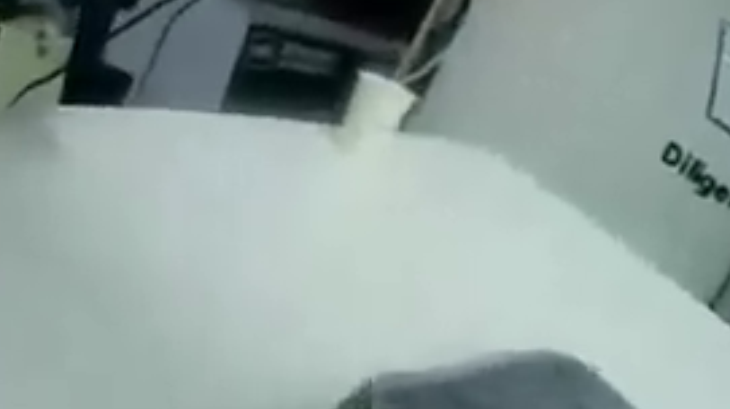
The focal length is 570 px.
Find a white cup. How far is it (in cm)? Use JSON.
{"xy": [378, 106], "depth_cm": 61.7}
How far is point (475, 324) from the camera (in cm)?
40.3
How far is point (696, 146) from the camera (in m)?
2.065
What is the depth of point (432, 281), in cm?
43.6
